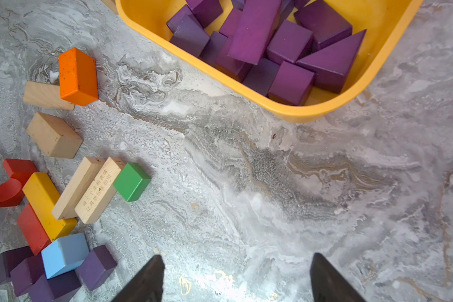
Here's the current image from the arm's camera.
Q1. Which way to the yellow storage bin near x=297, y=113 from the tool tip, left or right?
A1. right

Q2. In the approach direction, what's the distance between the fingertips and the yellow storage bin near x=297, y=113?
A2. 6.6 cm

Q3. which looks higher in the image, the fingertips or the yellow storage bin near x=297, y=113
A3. the yellow storage bin near x=297, y=113

